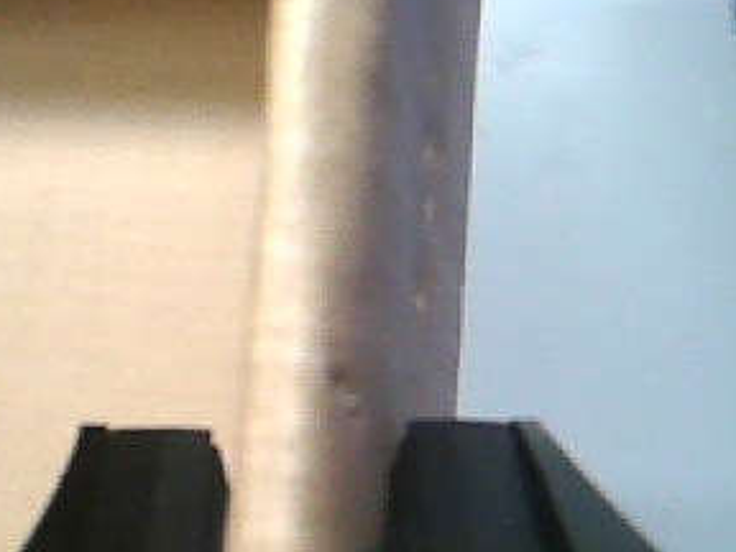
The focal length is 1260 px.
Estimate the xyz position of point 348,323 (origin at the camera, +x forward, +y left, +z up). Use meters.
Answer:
(0.101, 0.002, -0.004)

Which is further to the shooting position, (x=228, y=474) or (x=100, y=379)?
(x=100, y=379)

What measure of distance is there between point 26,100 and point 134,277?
58mm

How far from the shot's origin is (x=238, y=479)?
97 millimetres

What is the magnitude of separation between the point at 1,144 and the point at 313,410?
0.255 metres

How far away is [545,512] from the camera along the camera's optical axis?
0.097 metres

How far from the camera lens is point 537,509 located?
99 millimetres

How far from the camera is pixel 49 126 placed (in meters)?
0.328

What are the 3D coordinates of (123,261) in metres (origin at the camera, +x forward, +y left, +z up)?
(0.319, 0.062, 0.004)

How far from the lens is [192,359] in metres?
0.311

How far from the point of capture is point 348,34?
10.5cm

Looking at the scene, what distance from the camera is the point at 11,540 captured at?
0.306 m

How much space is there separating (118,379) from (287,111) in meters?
0.220

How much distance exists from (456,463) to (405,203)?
0.025 meters

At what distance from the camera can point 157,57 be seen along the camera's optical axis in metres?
0.327

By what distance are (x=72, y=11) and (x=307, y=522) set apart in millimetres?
264

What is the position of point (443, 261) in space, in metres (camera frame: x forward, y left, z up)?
(0.143, -0.008, 0.002)

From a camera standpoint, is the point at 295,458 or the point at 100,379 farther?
the point at 100,379

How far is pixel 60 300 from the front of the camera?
320 mm
